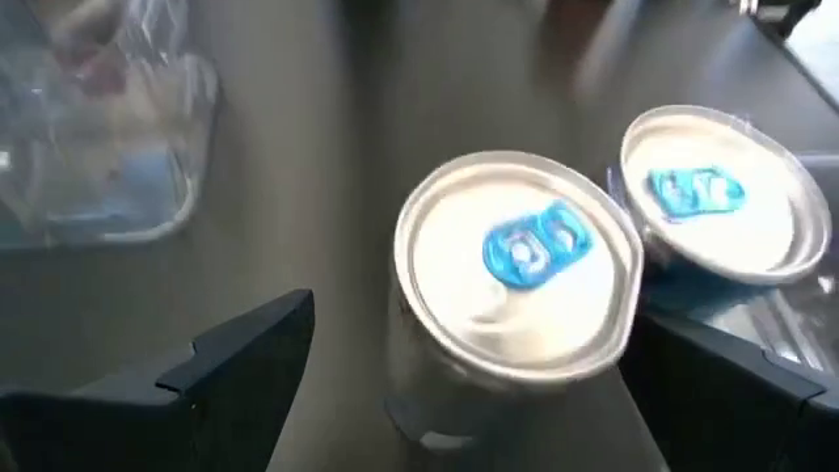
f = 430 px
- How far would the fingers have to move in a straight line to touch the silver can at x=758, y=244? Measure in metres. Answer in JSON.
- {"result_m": 0.071}
